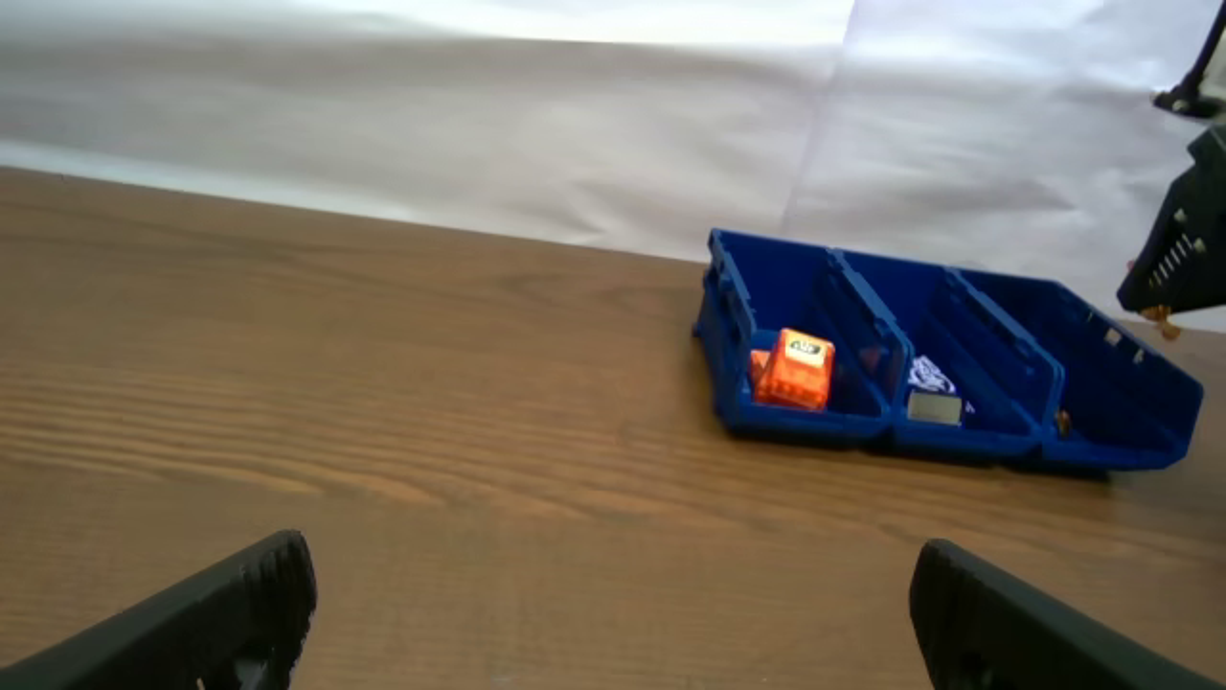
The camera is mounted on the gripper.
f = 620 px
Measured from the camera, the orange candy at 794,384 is 15.2 inches away.
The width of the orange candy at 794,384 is 1.6 inches.
